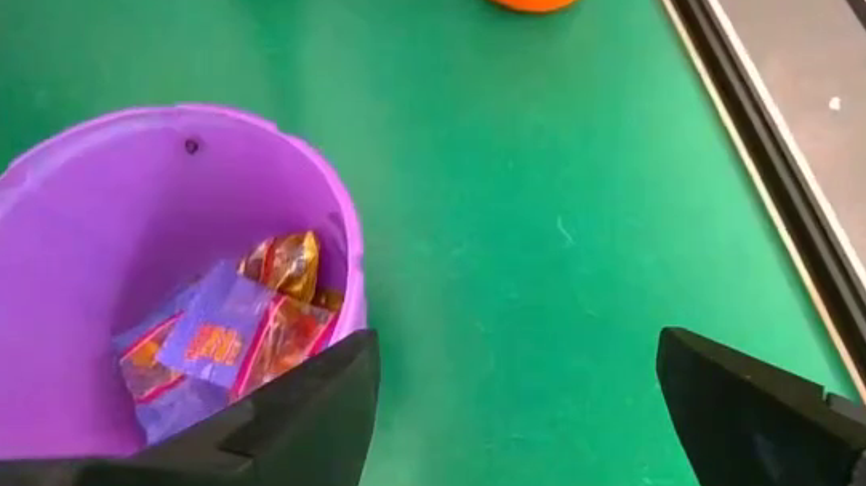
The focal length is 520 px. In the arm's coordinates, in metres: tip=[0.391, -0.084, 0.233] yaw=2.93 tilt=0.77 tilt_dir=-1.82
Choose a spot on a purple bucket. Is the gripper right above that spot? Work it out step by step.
Purple bucket: at (154, 191)
Spot straight below the gripper: (481, 441)
Offset right in the picture ≈ -0.186 m
Offset up in the picture ≈ 0.123 m
Picture right, in the arm's axes = (cos(yaw), sin(yaw)) = (cos(2.93), sin(2.93)) = (-0.978, 0.210)
Picture up, in the arm's axes = (-sin(yaw), cos(yaw)) = (-0.210, -0.978)
Move = offset right × picture right + offset up × picture up = -0.186 × (-0.978, 0.210) + 0.123 × (-0.210, -0.978) = (0.156, -0.159) m
Target = tip + move = (0.391, -0.084) + (0.156, -0.159) = (0.547, -0.243) m
Length of the move = √(0.156² + (-0.159)²) = 0.223 m
Lined up (within 0.02 m)? 0.223 ≥ 0.02, so no
